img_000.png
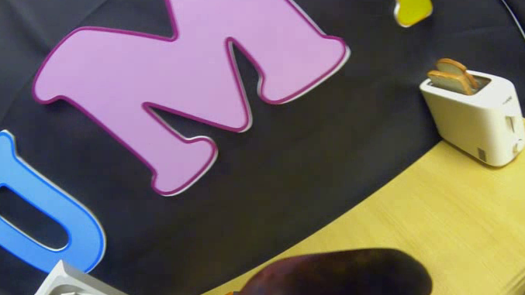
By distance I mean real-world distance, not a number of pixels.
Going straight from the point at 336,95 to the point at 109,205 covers 41 cm.
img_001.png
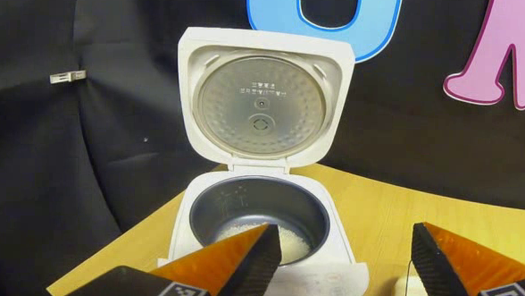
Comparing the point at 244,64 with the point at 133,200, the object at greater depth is the point at 133,200.
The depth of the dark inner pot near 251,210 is 53 cm.
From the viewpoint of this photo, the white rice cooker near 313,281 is 27 cm away.
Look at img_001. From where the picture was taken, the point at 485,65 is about 35 cm away.
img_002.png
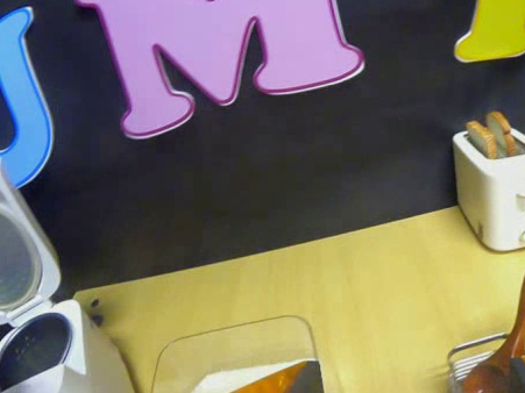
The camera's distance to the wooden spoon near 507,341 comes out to 26 cm.
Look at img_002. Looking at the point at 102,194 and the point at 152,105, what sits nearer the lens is the point at 152,105.
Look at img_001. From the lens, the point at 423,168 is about 57 cm away.
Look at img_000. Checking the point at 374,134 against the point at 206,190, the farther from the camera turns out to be the point at 374,134.
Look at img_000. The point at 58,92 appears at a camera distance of 24 cm.
